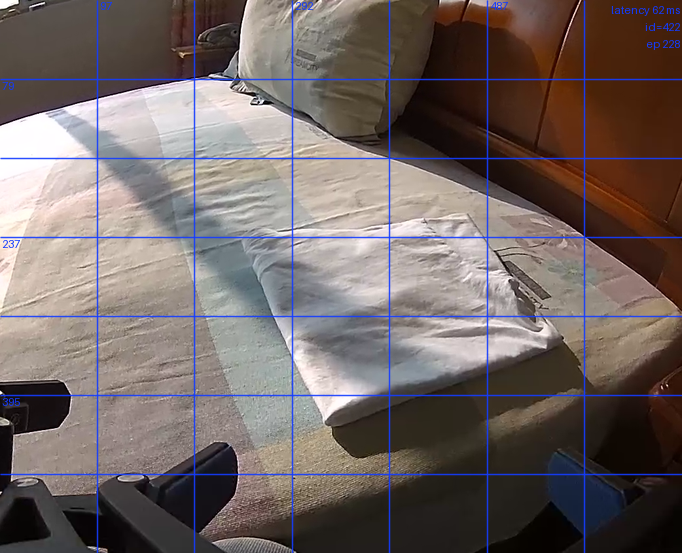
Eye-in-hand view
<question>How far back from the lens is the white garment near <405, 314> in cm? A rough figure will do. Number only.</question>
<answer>44</answer>
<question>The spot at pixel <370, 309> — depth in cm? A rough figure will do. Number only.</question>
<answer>44</answer>
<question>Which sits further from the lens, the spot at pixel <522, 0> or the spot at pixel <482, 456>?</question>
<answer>spot at pixel <522, 0></answer>
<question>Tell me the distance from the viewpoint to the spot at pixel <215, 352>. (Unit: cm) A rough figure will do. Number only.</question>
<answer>43</answer>
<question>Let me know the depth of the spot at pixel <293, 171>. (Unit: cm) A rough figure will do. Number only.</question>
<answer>77</answer>
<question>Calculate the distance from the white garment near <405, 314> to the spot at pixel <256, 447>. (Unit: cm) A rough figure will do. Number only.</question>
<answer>18</answer>
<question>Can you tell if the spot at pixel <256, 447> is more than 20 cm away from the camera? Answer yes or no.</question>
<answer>Yes.</answer>
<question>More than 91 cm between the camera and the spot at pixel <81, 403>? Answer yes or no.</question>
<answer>No.</answer>
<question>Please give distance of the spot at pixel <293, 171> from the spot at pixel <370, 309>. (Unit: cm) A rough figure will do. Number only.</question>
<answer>40</answer>
